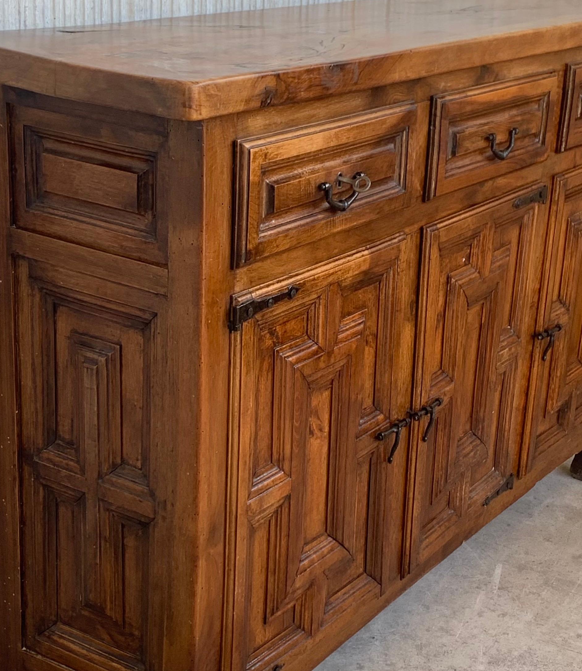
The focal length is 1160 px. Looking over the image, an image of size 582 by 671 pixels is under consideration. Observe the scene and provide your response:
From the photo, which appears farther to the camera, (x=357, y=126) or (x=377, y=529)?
(x=377, y=529)

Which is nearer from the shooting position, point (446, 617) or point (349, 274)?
point (349, 274)

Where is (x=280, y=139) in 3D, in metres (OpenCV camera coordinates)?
(-0.01, -0.27, 1.60)

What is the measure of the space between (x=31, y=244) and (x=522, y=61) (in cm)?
100

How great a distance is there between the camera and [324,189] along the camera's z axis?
172cm

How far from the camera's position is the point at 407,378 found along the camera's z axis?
2.09m

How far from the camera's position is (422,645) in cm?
238

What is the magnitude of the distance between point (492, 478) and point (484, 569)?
262 mm

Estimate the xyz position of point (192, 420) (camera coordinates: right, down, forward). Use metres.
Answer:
(-0.14, 0.12, 1.62)

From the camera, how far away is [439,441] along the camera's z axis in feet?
7.48

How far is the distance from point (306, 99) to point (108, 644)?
0.92 meters

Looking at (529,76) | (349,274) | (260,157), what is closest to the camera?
(260,157)

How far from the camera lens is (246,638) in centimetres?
185

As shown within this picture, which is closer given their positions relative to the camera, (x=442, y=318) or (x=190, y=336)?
(x=190, y=336)

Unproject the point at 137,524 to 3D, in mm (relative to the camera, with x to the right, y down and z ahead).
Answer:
(-235, 291, 1772)

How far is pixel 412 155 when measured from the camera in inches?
75.8

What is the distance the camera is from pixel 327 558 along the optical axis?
6.59 feet

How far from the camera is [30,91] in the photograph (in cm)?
164

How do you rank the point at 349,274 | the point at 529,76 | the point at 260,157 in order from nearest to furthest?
1. the point at 260,157
2. the point at 349,274
3. the point at 529,76

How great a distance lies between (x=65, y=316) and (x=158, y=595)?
447 millimetres

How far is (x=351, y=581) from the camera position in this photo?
211 cm

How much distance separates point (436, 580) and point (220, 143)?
144cm

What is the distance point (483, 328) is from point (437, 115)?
55 centimetres
